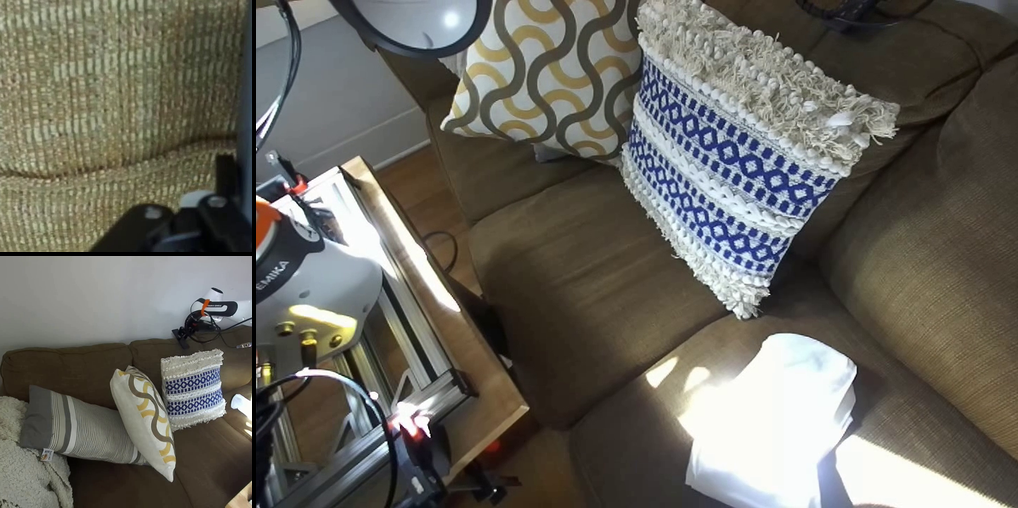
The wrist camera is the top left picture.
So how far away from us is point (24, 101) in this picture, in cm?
18.5 centimeters

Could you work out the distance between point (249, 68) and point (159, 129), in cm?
6.0 centimeters

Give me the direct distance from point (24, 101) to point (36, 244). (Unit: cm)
8.0 centimeters

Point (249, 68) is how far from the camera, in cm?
13.7 centimeters

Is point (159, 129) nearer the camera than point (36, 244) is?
yes

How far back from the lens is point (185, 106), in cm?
18.2 centimeters

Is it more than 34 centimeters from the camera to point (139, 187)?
no

